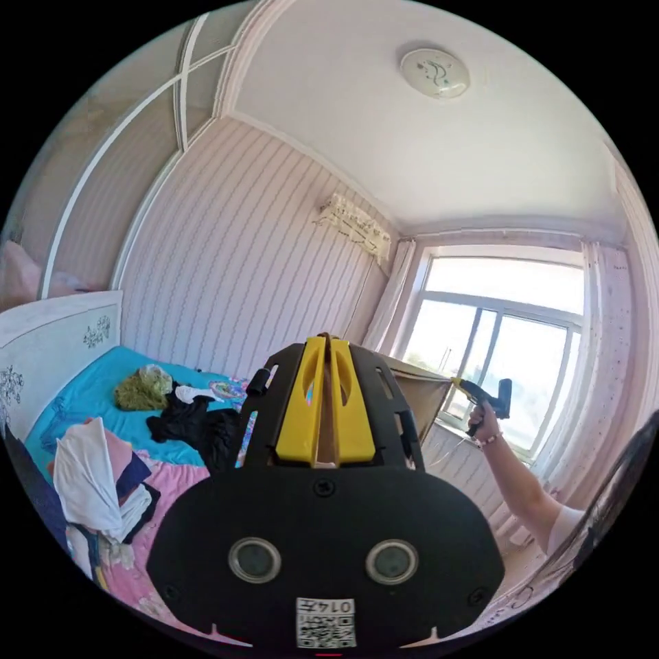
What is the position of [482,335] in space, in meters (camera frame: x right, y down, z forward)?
(1.546, -0.016, 1.631)

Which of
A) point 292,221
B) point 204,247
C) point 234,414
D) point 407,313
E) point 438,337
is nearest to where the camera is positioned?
point 234,414

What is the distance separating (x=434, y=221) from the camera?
214.0cm

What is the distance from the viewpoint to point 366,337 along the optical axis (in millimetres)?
2417

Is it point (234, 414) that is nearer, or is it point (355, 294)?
point (234, 414)

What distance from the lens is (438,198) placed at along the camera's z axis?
169.4 cm

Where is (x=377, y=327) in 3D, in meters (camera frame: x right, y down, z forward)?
(0.554, -0.119, 2.303)

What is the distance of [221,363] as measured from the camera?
1.705 m

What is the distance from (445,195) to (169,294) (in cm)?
296.0

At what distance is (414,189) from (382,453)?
257.7cm

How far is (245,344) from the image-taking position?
179.7 cm

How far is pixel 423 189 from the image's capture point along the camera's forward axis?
167.6 cm

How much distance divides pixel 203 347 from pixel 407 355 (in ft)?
7.333

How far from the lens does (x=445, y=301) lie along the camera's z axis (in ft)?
6.957

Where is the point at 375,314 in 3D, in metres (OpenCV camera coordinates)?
(0.570, -0.289, 2.476)

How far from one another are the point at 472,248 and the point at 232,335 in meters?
2.888

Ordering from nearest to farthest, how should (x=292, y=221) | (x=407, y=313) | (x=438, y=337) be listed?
(x=292, y=221)
(x=438, y=337)
(x=407, y=313)

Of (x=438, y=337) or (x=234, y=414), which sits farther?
(x=438, y=337)

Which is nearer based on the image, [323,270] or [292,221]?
[292,221]

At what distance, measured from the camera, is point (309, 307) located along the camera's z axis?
207.8 cm

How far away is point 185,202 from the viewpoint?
44.90 inches

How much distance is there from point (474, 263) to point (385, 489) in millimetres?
2796

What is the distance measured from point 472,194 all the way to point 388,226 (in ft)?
4.116
